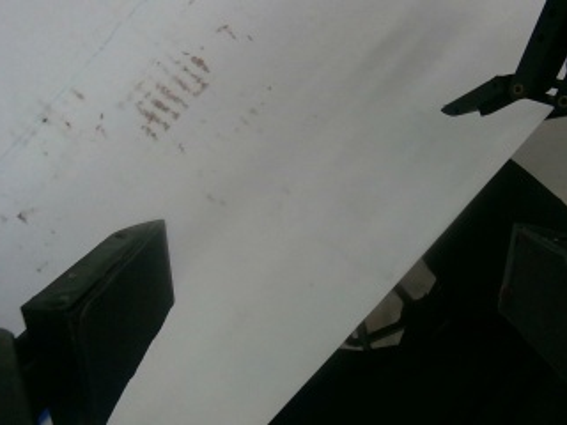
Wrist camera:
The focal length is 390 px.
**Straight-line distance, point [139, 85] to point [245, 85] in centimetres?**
8.2 cm

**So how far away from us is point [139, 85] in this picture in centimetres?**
30.0 cm

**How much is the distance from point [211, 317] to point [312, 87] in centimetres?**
20.5 cm

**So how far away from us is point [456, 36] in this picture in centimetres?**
31.5 cm

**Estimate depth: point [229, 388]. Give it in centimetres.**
32.3 cm

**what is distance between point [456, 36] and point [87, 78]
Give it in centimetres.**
29.7 cm

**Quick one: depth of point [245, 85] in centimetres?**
30.5 cm

